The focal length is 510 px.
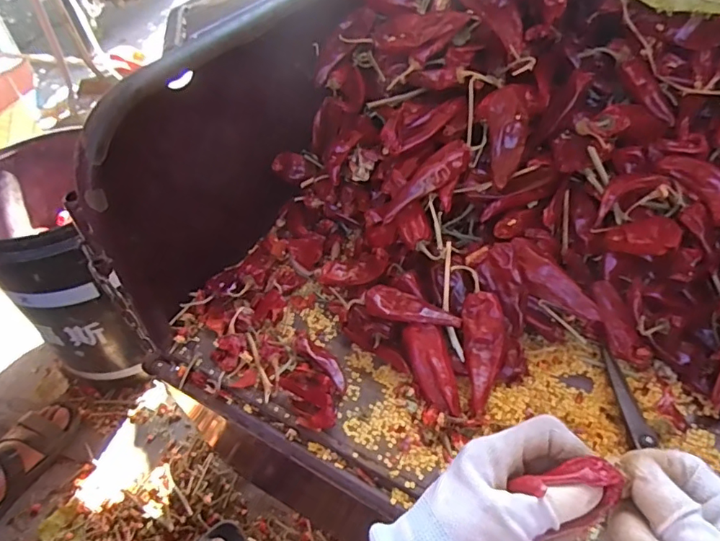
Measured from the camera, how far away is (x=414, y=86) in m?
0.514

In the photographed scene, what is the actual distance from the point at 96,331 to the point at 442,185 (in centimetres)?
62.5

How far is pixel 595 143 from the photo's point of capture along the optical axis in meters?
0.450

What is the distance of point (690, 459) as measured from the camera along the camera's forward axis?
286 mm

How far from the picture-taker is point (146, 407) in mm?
897

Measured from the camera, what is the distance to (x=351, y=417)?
0.407 meters

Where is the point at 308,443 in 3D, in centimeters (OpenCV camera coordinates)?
(-4.0, 13.7, 40.0)

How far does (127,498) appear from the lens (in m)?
0.812

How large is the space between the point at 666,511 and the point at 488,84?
0.356 m

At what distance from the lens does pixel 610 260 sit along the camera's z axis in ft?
1.477

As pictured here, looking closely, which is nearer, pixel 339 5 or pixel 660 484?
pixel 660 484

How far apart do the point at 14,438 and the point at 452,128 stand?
0.840 m

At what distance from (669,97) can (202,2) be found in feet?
1.435

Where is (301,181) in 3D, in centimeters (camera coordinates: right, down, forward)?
(-6.3, -9.6, 55.4)

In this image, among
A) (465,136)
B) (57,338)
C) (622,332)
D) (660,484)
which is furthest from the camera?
(57,338)

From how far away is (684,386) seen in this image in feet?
1.327

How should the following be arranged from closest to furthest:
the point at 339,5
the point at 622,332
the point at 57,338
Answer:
the point at 622,332, the point at 339,5, the point at 57,338

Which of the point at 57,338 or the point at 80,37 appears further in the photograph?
the point at 80,37

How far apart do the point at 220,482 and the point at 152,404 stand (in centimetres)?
20.7

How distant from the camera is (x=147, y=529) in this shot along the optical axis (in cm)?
76.8

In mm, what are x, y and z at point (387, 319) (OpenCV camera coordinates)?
(23, 40, 423)

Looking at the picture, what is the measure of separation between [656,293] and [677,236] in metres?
0.049

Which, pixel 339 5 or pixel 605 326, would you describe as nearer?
pixel 605 326
